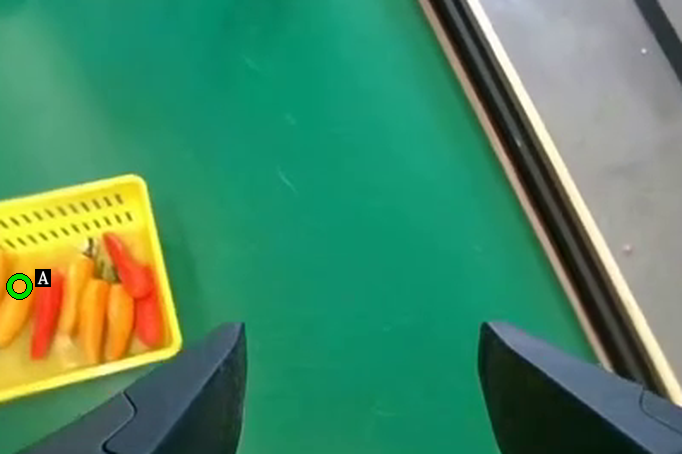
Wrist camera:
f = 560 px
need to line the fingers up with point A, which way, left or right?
left
